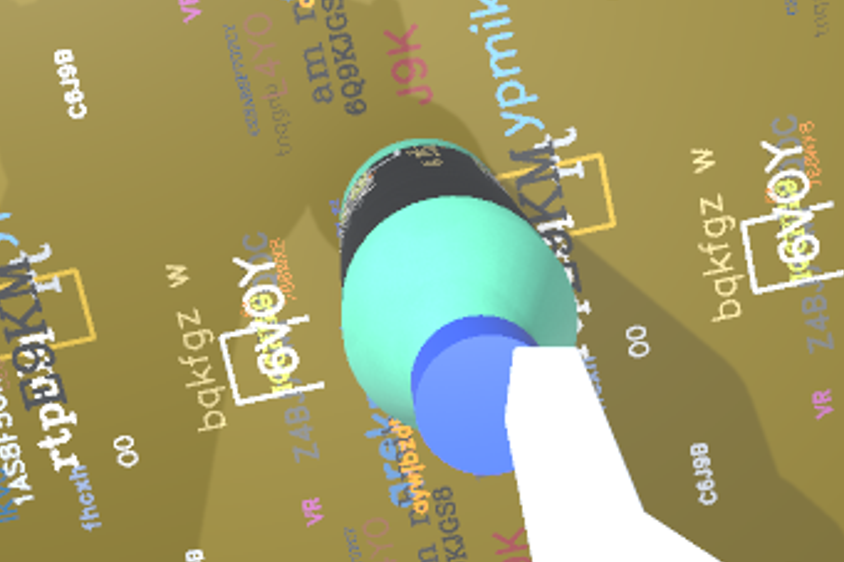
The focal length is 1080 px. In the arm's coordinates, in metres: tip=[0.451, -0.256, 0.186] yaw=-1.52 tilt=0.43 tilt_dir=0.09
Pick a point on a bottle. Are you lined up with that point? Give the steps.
Bottle: pixel (444, 295)
Where the gripper would land: (302, 112)
Offset right in the image ~ 0.037 m
Offset up in the image ~ -0.024 m
Image right, in the arm's axes = (cos(yaw), sin(yaw)) = (cos(-1.52), sin(-1.52)) = (0.051, -0.999)
Image up, in the arm's axes = (-sin(yaw), cos(yaw)) = (0.999, 0.051)
Move = offset right * image right + offset up * image up = 0.037 * (0.051, -0.999) + (-0.024) * (0.999, 0.051) = (-0.022, -0.038) m
Target = tip + move = (0.451, -0.256) + (-0.022, -0.038) = (0.429, -0.294) m
Length of the move = sqrt((-0.022)**2 + (-0.038)**2) = 0.044 m
Lined up (within 0.02 m)? 0.044 >= 0.02, so no
